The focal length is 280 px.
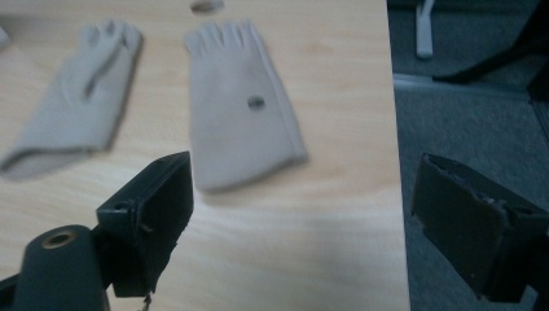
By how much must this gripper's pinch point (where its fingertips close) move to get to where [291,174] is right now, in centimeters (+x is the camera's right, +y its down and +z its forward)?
(0.5, 0.8, 9.9)

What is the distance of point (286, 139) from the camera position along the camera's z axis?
21.6cm

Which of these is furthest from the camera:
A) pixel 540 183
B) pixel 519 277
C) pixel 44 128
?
pixel 540 183

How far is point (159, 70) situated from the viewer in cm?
31.1

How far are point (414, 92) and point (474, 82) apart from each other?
260 millimetres

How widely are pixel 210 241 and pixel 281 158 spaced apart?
74mm

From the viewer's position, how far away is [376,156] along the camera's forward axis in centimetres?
21.7

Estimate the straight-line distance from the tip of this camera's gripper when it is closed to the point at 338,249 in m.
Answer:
0.086

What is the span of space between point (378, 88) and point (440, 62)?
1.239 m

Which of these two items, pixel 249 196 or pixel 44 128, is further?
pixel 44 128

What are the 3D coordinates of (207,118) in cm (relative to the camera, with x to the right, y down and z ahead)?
(-5.6, -3.1, 23.7)

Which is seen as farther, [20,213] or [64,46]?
[64,46]

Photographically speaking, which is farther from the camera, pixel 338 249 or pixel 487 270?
pixel 338 249

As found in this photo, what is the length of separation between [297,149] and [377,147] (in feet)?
0.217

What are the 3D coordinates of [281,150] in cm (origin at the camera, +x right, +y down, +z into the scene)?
(0.6, -0.3, 20.7)

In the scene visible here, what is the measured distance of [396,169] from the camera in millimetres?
209

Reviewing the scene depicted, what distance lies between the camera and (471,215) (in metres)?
0.068

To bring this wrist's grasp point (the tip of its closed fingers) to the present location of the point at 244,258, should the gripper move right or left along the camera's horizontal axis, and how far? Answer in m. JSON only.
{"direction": "left", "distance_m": 0.027}

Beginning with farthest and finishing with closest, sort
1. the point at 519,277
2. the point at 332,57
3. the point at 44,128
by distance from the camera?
the point at 332,57 → the point at 44,128 → the point at 519,277

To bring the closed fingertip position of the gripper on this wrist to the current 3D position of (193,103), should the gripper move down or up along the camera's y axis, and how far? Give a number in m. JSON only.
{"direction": "up", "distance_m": 0.053}

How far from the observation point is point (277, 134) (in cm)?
21.9

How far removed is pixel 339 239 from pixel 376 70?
187 mm

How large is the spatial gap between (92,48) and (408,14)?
5.542ft

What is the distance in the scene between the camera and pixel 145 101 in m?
0.277

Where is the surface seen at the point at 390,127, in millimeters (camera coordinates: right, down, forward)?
(97, -23, 235)

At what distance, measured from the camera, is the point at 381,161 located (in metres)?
0.214

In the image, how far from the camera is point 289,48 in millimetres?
322
